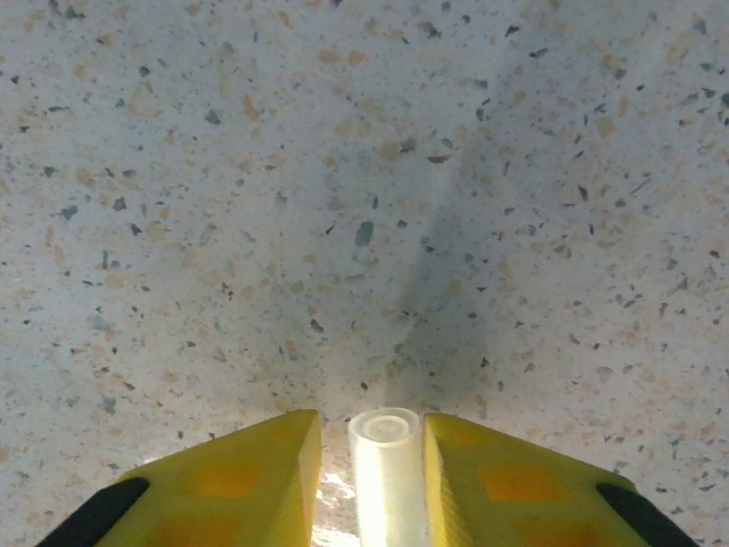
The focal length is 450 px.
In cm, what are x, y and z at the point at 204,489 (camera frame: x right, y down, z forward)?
(-2.5, 3.4, 6.8)

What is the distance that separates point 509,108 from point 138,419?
105 millimetres

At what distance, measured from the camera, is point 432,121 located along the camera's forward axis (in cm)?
8.9

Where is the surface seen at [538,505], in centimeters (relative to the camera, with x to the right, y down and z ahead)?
(2.3, 3.0, 5.7)

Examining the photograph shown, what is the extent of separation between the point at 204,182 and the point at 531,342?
0.08 metres

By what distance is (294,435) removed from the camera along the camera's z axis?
0.252 ft

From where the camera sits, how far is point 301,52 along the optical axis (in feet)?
0.28

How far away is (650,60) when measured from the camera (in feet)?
0.29

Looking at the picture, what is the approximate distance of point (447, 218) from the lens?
0.304 feet

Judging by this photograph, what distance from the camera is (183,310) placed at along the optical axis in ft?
0.31

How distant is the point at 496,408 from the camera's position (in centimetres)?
10.0

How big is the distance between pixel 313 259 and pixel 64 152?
0.06 m

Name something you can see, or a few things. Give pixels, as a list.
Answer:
- clear whitish pen cap (384, 473)

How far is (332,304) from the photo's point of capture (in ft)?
0.31

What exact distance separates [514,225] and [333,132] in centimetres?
4.2
